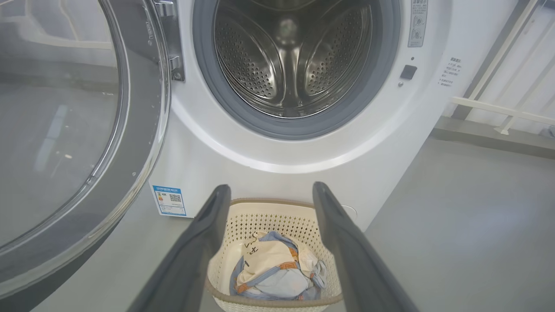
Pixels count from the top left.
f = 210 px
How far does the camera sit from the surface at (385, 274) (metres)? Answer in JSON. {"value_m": 0.061}
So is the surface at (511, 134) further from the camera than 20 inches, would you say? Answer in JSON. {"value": true}
